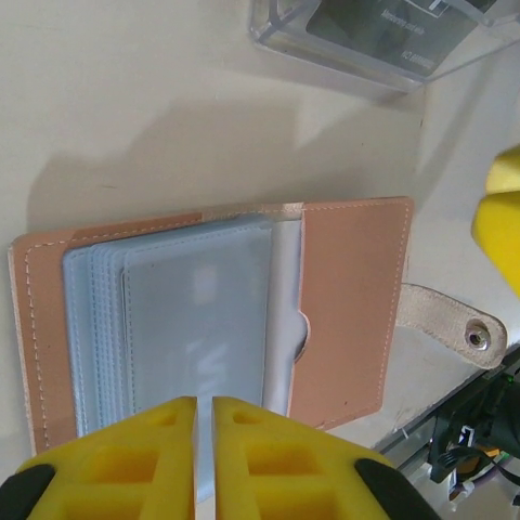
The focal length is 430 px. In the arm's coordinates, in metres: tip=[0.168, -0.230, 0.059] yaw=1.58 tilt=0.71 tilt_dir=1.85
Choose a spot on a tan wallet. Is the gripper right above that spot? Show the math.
Tan wallet: at (354, 238)
Going straight down, the gripper lands at: (131, 363)
Gap right in the picture ≈ 0.100 m
Gap up in the picture ≈ 0.020 m
Picture right, in the arm's axes = (cos(yaw), sin(yaw)) = (cos(1.58), sin(1.58)) = (-0.009, 1.000)
Picture up, in the arm's axes = (-sin(yaw), cos(yaw)) = (-1.000, -0.009)
Move = gap right · picture right + gap up · picture up = 0.100 · (-0.009, 1.000) + 0.020 · (-1.000, -0.009) = (-0.021, 0.100) m
Target = tip + move = (0.168, -0.230) + (-0.021, 0.100) = (0.147, -0.130) m
Distance to move = √((-0.021)² + 0.100²) = 0.102 m
Lined up (within 0.02 m)? 0.102 ≥ 0.02, so no
